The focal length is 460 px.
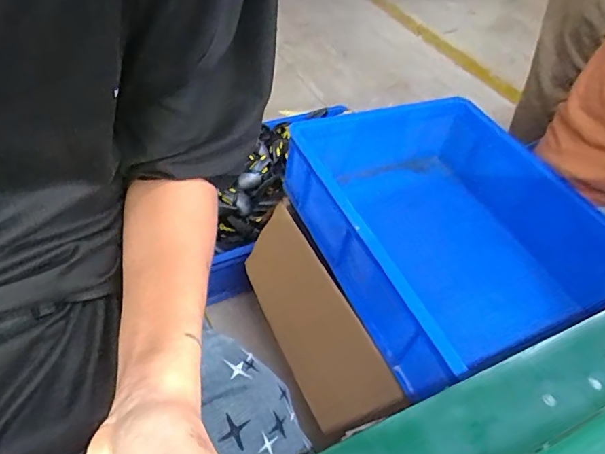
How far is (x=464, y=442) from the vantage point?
0.966ft

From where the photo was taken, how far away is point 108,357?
0.302 meters

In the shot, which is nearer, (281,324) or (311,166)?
(311,166)

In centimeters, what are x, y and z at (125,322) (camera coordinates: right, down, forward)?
(-10.5, 5.7, 26.6)

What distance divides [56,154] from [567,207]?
30.93 inches

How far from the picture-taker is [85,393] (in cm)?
28.6

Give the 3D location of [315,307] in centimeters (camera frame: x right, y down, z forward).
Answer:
(2.2, 15.9, 93.0)

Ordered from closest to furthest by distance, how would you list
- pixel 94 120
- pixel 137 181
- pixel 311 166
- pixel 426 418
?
pixel 94 120 → pixel 426 418 → pixel 137 181 → pixel 311 166

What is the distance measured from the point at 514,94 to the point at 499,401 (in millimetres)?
1727

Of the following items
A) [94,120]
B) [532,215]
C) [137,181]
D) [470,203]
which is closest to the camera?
[94,120]

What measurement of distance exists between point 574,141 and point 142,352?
0.788 meters

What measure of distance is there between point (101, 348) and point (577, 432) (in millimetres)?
305

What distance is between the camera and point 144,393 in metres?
0.199

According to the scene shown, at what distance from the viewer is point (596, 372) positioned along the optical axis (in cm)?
34.0

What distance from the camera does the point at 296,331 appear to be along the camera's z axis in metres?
0.946

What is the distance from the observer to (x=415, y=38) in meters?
2.193

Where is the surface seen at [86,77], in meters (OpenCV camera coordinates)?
(-0.109, -0.075, 0.221)

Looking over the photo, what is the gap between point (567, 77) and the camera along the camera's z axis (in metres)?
1.147

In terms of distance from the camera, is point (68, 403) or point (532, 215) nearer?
point (68, 403)

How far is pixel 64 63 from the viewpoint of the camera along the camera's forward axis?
207 millimetres

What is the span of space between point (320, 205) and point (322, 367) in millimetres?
330

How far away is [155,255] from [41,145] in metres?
0.091
